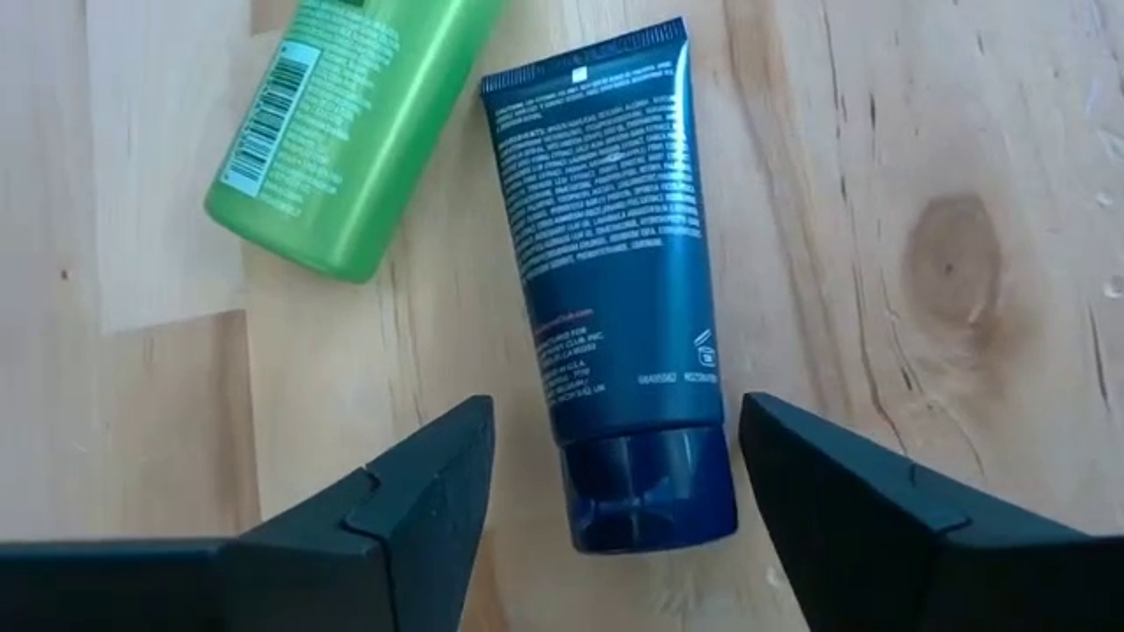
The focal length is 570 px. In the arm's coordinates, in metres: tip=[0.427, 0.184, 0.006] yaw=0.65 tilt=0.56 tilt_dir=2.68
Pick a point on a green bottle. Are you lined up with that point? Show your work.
Green bottle: pixel (343, 122)
Spot straight below the gripper: (629, 411)
Gap right in the picture ≈ -0.051 m
Gap up in the picture ≈ 0.055 m
Picture right, in the arm's axes = (cos(yaw), sin(yaw)) = (cos(0.65), sin(0.65)) = (0.796, 0.605)
Picture up, in the arm's axes = (-sin(yaw), cos(yaw)) = (-0.605, 0.796)
Move = gap right × picture right + gap up × picture up = -0.051 × (0.796, 0.605) + 0.055 × (-0.605, 0.796) = (-0.074, 0.013) m
Goal = tip + move = (0.427, 0.184) + (-0.074, 0.013) = (0.353, 0.197) m
Length of the move = √((-0.074)² + 0.013²) = 0.075 m
Lined up (within 0.02 m)? 0.075 ≥ 0.02, so no
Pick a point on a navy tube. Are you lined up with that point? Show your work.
Navy tube: pixel (605, 288)
Spot straight below the gripper: (629, 411)
Gap right in the picture ≈ -0.001 m
Gap up in the picture ≈ 0.021 m
Picture right, in the arm's axes = (cos(yaw), sin(yaw)) = (cos(0.65), sin(0.65)) = (0.796, 0.605)
Picture up, in the arm's axes = (-sin(yaw), cos(yaw)) = (-0.605, 0.796)
Move = gap right × picture right + gap up × picture up = -0.001 × (0.796, 0.605) + 0.021 × (-0.605, 0.796) = (-0.014, 0.016) m
Goal = tip + move = (0.427, 0.184) + (-0.014, 0.016) = (0.413, 0.200) m
Length of the move = √((-0.014)² + 0.016²) = 0.021 m
Lined up (within 0.02 m)? 0.021 ≥ 0.02, so no
